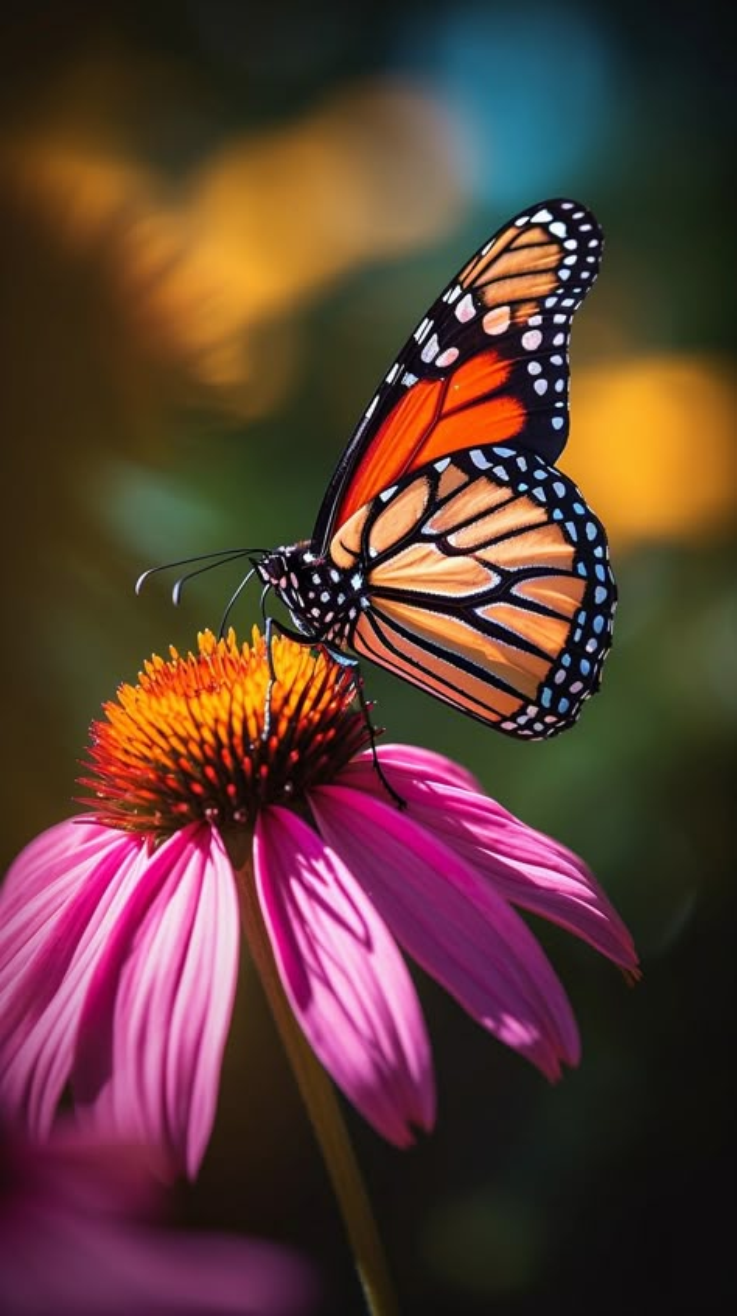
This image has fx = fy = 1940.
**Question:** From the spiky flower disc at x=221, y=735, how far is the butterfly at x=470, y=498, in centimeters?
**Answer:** 6 centimetres

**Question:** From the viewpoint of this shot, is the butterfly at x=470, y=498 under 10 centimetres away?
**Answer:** no

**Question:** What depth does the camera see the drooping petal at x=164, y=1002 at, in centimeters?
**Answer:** 20 centimetres

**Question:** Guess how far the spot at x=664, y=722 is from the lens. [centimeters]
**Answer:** 35 centimetres

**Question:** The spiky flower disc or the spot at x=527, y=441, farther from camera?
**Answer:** the spot at x=527, y=441

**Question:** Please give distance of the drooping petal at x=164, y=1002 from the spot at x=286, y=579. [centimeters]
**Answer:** 8 centimetres

